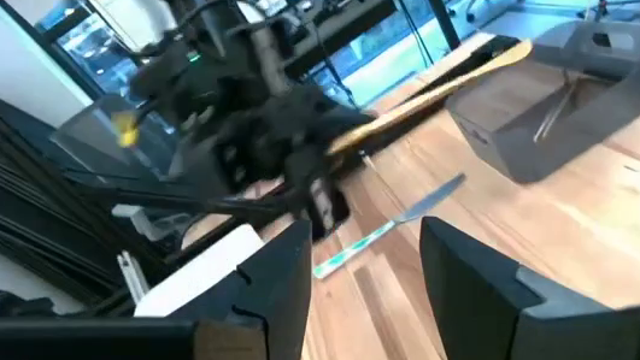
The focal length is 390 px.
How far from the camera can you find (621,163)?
0.382m

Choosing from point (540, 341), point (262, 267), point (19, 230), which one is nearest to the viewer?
point (540, 341)

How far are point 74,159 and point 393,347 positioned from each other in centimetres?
206.5

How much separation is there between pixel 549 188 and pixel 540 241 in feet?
0.238

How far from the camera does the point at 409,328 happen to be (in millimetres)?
382

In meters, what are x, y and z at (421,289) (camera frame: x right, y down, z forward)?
(0.106, 0.114, 0.407)

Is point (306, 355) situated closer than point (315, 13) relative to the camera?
Yes

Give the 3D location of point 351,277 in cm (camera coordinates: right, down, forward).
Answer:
(3.9, 11.8, 47.9)

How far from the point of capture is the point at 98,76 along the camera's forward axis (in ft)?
9.998

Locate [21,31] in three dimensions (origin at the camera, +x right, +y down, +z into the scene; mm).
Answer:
(-2045, -1016, 2676)

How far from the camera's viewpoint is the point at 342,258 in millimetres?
513

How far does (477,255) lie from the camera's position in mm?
79

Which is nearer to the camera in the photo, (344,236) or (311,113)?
(311,113)

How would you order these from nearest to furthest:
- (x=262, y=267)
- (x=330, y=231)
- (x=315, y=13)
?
(x=262, y=267) → (x=330, y=231) → (x=315, y=13)

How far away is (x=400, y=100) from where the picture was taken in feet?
2.479

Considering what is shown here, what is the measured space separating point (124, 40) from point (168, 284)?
114.99 inches

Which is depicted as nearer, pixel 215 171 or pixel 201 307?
pixel 201 307

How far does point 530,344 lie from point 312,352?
1.330 ft

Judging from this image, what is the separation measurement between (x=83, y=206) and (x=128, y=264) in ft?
0.385

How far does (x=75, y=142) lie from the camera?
6.567 ft

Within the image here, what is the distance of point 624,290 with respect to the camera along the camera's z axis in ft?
0.977

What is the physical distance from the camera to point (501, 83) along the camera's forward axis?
1.985 ft

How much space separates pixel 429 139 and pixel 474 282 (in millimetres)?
561
